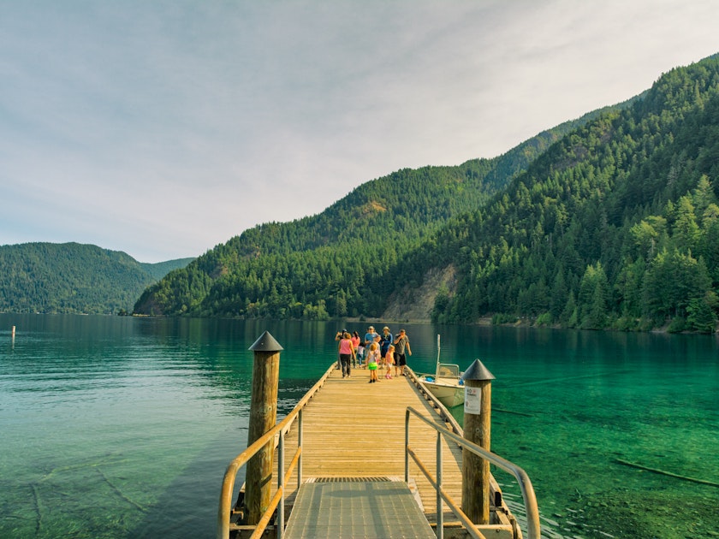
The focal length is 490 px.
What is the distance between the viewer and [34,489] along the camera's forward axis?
13.3 metres

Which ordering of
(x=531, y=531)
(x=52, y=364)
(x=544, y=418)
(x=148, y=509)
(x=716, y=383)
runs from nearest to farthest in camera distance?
(x=531, y=531)
(x=148, y=509)
(x=544, y=418)
(x=716, y=383)
(x=52, y=364)

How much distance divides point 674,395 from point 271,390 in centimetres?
2751

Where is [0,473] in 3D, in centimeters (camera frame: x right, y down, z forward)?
(-1074, 611, 1468)

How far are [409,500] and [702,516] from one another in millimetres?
8069

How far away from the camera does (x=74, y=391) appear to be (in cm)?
2982

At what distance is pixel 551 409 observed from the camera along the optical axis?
23.8 m

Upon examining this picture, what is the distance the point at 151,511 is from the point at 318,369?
2834 cm

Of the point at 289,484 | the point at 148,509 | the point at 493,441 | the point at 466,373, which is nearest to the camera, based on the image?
the point at 466,373

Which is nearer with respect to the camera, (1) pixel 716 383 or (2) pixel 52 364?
(1) pixel 716 383

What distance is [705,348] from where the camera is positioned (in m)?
55.6

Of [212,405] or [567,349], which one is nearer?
[212,405]

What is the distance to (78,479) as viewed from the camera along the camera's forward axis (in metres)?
14.2

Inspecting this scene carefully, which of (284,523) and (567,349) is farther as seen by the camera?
(567,349)

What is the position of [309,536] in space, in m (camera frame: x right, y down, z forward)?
(-0.65, 3.45, 6.32)

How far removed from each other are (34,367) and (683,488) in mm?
46080

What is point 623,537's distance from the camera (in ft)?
33.0

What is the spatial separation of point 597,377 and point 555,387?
240 inches

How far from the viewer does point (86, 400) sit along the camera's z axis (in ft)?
87.8

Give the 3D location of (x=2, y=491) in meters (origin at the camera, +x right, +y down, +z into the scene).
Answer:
(-9.58, 5.98, 13.19)

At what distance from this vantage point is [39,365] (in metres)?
42.8

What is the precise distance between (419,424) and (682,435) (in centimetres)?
1110

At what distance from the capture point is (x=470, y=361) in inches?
1797
